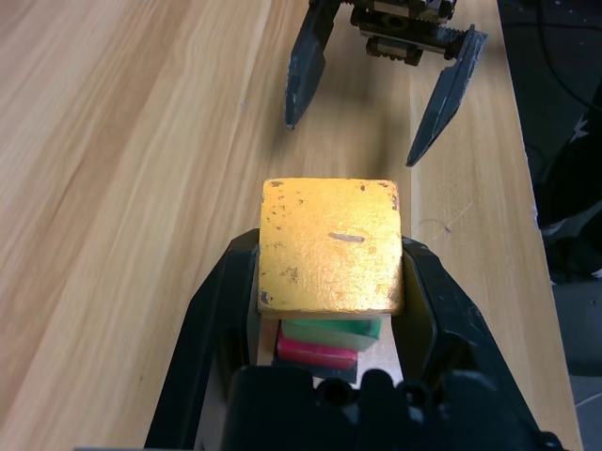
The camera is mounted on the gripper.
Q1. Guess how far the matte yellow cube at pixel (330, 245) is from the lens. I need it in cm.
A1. The camera is 10.6 cm from the matte yellow cube at pixel (330, 245).

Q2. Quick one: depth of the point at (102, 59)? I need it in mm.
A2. I'd say 317 mm.

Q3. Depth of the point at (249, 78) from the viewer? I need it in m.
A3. It's roughly 0.316 m from the lens.

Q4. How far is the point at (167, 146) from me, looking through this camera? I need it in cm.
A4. It's 27.6 cm away.

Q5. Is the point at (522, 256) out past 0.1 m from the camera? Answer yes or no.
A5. Yes.

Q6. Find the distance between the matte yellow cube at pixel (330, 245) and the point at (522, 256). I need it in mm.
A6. It's about 204 mm.

